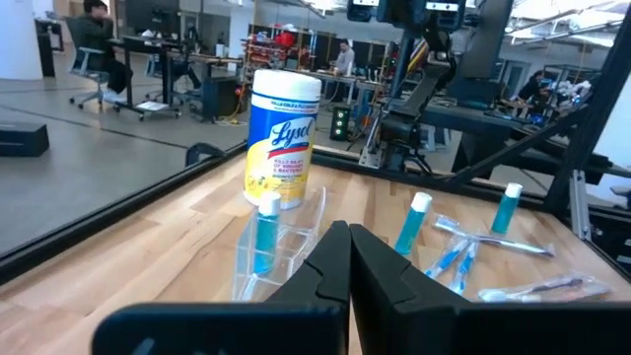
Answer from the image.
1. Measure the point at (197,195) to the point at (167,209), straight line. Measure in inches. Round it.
2
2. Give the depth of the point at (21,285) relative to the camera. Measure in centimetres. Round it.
27
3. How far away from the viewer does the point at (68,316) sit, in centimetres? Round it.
25
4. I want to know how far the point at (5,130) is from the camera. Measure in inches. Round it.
91
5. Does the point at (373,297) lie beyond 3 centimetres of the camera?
yes
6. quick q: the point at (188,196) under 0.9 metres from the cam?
yes
